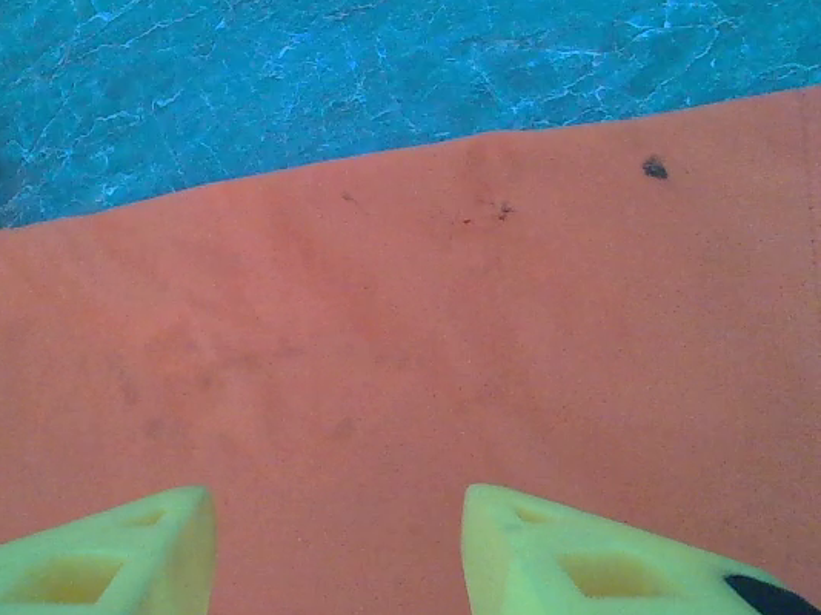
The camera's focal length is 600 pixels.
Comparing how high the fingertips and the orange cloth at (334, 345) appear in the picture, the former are lower.
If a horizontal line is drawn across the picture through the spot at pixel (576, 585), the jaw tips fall above it.
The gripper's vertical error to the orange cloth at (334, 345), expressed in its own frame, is 46 mm down.
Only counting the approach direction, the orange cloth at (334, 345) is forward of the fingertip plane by 125 mm.
